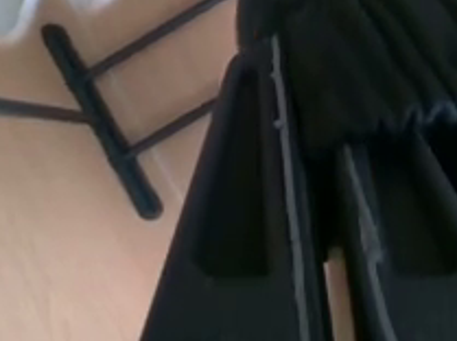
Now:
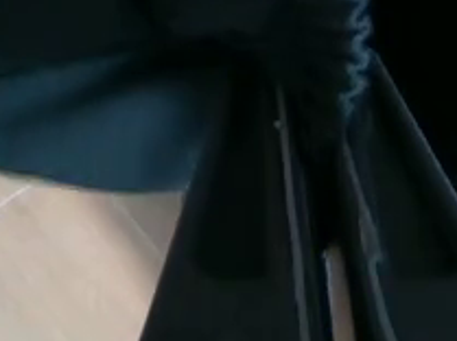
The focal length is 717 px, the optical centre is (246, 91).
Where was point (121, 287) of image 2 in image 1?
out of view
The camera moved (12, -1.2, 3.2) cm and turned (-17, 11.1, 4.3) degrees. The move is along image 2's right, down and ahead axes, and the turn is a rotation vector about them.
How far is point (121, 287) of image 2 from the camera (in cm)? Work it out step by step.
In image 1: out of view, so can't triangulate
Depth by eye ≈ 132.3 cm
